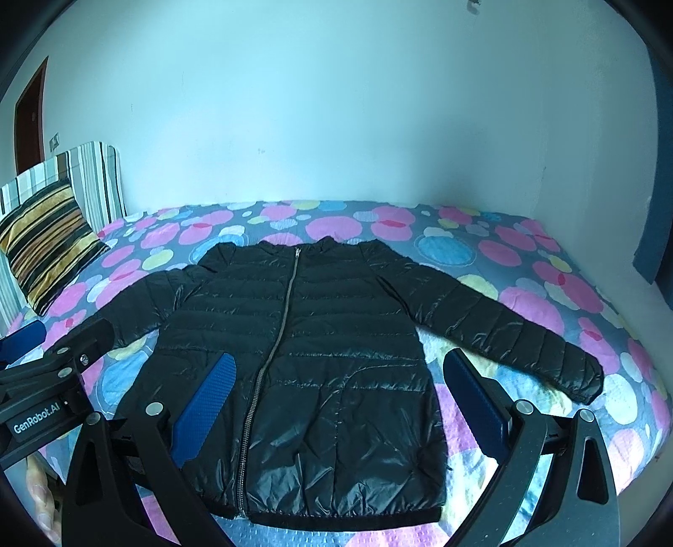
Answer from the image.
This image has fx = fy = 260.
Input: Does the point at x=282, y=489 lie beyond 0.4 metres of the camera? (Y/N)
Output: N
Input: Does the point at x=191, y=325 appear closer to the camera than the point at x=369, y=271 in this picture? (Y/N)
Output: Y
Input: Tell me how far into the scene the point at x=433, y=259 sits, measured from the camera.
Output: 0.568 metres
